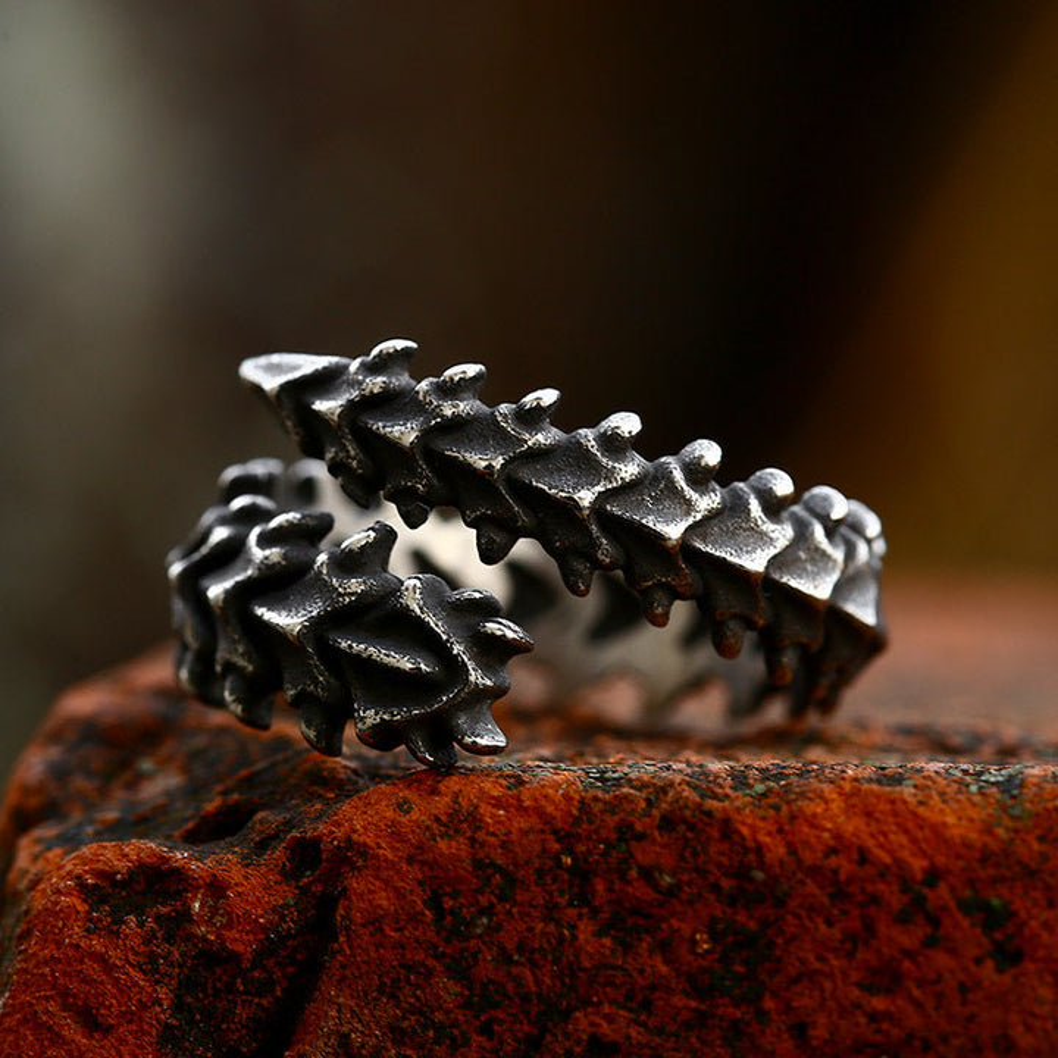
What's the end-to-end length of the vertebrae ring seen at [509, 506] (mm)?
close to 22 mm

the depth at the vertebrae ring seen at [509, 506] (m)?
I'd estimate 0.054 m.

